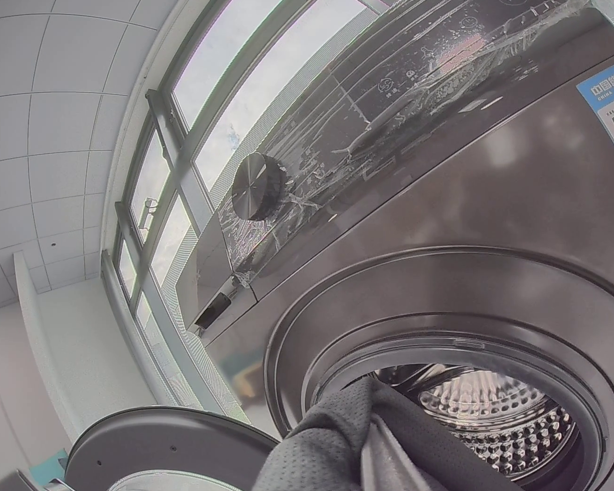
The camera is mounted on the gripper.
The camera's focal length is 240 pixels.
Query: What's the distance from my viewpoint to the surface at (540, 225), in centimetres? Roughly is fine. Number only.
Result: 10
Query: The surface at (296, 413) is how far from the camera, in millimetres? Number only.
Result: 278
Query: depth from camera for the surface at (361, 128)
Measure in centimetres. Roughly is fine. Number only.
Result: 15
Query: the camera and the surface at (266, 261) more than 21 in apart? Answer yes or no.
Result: no
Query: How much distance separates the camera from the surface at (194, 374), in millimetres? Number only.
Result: 2208
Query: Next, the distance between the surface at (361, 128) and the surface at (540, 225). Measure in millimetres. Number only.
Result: 126
